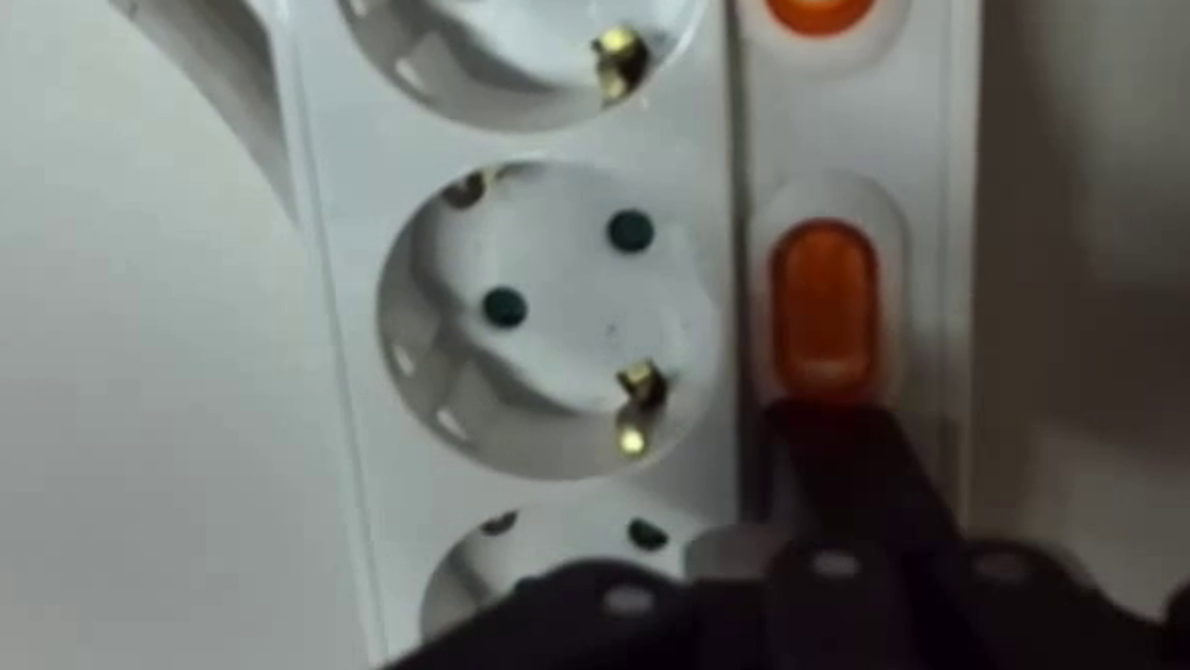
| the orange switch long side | 0.02 m |
